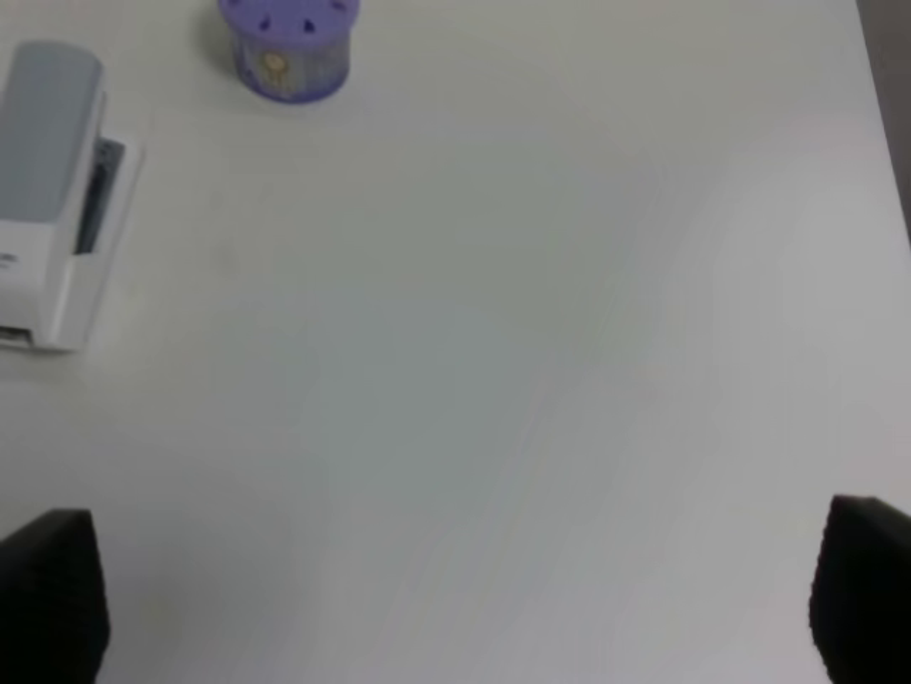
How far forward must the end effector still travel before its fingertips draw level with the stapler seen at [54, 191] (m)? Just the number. 0.265
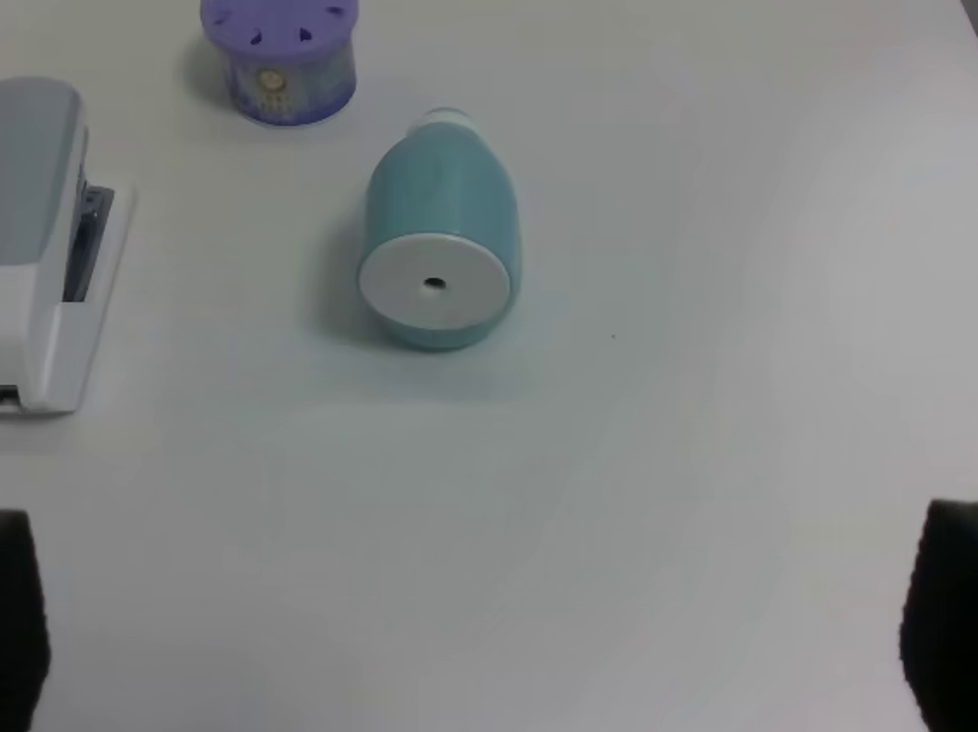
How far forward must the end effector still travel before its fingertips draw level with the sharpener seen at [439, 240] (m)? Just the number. 0.271
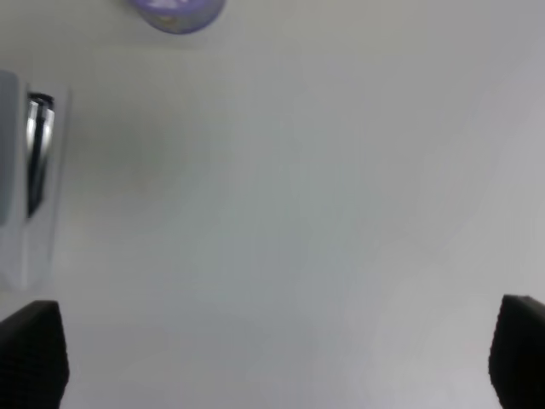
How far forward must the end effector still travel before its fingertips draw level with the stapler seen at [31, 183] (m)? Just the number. 0.190
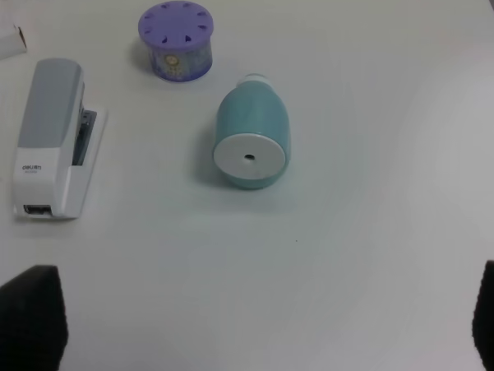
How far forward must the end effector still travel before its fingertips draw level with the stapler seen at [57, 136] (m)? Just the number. 0.278
